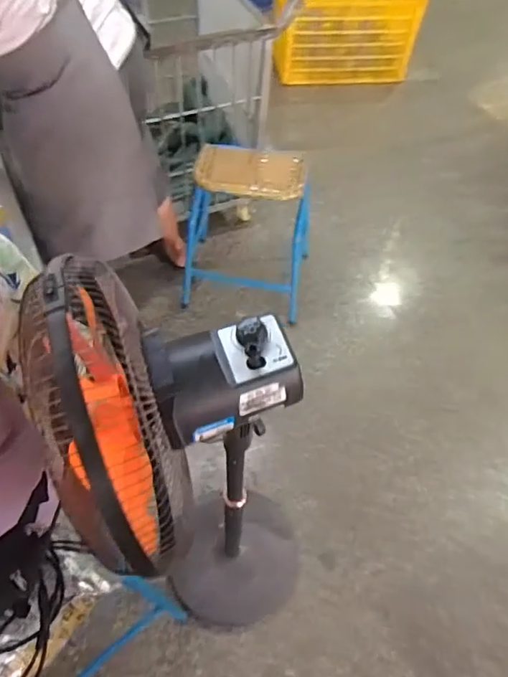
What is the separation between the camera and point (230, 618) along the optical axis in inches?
50.98

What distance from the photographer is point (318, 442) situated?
1558mm

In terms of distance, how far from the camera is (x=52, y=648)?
28.01 inches

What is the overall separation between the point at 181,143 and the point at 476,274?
1.222m

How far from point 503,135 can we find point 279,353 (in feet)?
7.542

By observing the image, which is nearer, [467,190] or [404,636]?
[404,636]

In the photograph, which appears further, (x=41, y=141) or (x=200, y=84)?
(x=200, y=84)

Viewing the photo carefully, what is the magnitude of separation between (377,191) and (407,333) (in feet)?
2.932

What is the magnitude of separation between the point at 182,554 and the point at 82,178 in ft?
3.039

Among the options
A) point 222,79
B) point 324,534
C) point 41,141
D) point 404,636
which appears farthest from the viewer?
point 222,79

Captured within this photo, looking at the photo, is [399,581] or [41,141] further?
[399,581]

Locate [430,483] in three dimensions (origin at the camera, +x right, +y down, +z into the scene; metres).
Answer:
(0.505, 0.415, 1.481)

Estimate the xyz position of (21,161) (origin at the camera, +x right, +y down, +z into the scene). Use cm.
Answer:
(-47.6, -36.1, 106.0)

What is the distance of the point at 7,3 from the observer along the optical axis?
2.713 ft

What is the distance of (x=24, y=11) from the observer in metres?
0.841

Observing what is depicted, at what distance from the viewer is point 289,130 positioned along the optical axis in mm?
2638

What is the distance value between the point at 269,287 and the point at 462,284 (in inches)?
30.05

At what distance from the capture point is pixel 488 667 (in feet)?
4.067

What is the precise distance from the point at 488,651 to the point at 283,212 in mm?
1537

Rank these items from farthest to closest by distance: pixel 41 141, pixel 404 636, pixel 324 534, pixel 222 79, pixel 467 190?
pixel 467 190
pixel 222 79
pixel 324 534
pixel 404 636
pixel 41 141

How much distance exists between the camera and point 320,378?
168.1 centimetres

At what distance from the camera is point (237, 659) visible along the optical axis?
49.39 inches

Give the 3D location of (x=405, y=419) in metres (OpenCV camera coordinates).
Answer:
(0.467, 0.249, 1.598)
